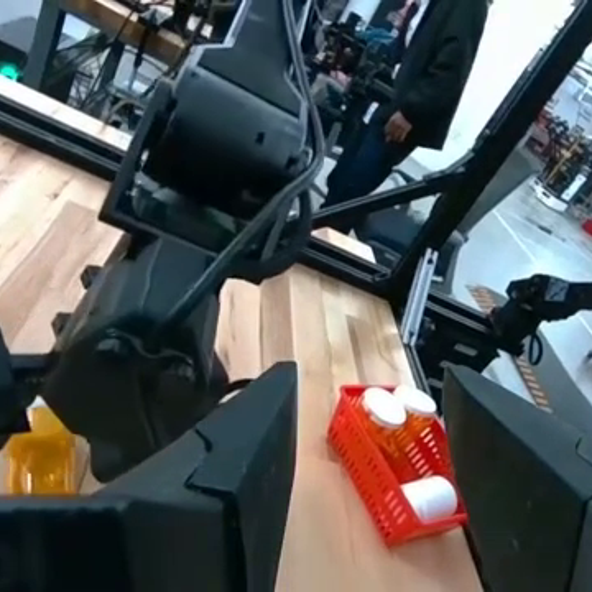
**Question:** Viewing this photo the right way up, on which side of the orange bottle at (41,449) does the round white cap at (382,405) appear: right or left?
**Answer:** Right

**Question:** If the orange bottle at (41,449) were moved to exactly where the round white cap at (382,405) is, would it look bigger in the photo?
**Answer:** No

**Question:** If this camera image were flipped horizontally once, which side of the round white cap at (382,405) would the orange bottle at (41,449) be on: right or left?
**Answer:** Right

